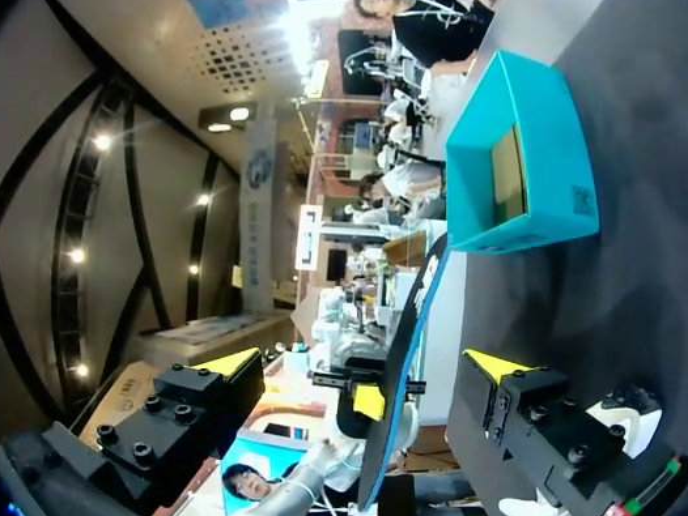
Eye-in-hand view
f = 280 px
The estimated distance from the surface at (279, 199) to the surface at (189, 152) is 2.67m.
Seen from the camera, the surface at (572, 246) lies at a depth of 0.33m.
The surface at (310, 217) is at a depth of 6.89m.
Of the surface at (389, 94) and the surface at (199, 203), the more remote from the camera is the surface at (199, 203).
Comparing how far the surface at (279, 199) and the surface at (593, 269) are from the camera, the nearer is the surface at (593, 269).
